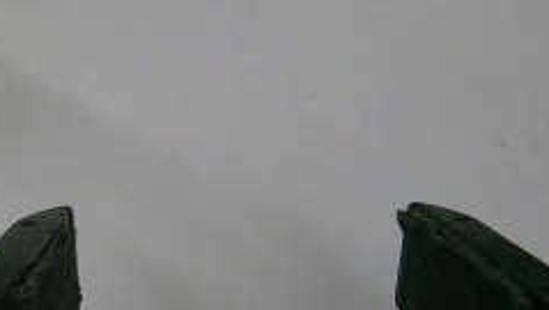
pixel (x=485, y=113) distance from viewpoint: 0.232 m
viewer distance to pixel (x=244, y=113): 0.216 m
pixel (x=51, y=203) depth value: 0.178 m
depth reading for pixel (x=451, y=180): 0.208 m
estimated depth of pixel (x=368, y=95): 0.231 m
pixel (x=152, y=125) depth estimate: 0.206 m
